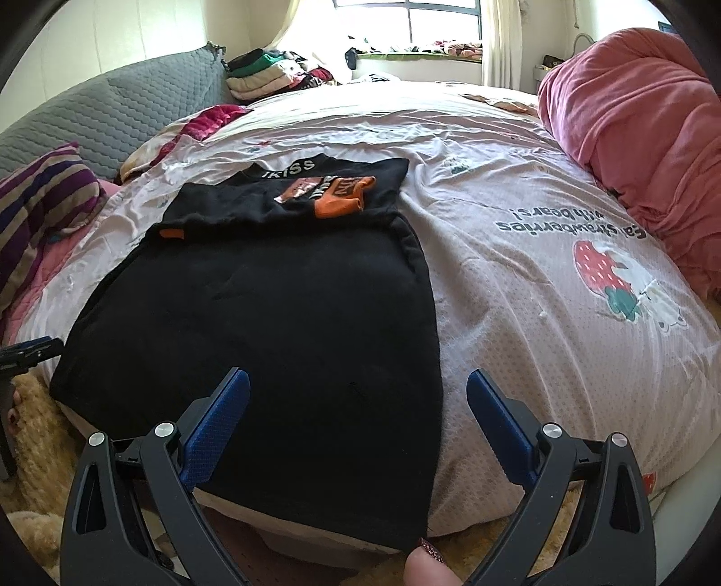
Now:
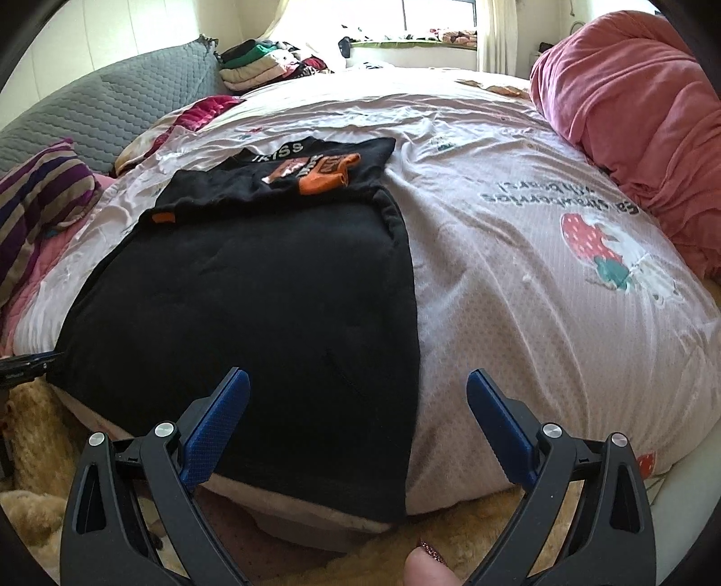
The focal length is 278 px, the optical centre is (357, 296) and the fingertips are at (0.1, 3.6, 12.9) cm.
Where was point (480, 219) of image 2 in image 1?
[498, 251]
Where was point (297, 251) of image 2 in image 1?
[315, 280]
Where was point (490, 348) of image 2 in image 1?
[509, 385]
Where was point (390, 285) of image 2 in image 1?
[412, 322]
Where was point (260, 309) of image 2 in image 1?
[279, 341]
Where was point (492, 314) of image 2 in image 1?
[512, 353]
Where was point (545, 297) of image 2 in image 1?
[559, 332]
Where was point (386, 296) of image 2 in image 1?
[409, 333]
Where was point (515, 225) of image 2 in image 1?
[531, 257]
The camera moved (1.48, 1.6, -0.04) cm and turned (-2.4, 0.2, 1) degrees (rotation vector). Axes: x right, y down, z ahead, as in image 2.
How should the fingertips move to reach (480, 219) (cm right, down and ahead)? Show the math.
In image 1: (498, 251)
Lens distortion: too large to triangulate
Depth by eye ≈ 21.3 cm
Right of the camera ≈ 10.4 cm
Down from the camera ≈ -6.5 cm
From the fingertips = (right, down, depth) - fingertips = (10.4, -6.5, 21.3) - (0.1, 3.6, 12.9) = (10.3, -10.1, 8.4) cm
Would the fingertips close on that exact spot? no
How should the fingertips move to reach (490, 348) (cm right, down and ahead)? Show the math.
In image 1: (509, 385)
Lens distortion: too large to triangulate
Depth by eye ≈ 14.3 cm
Right of the camera ≈ 7.5 cm
Down from the camera ≈ 3.0 cm
From the fingertips = (right, down, depth) - fingertips = (7.5, 3.0, 14.3) - (0.1, 3.6, 12.9) = (7.4, -0.6, 1.4) cm
Would the fingertips close on that exact spot? no
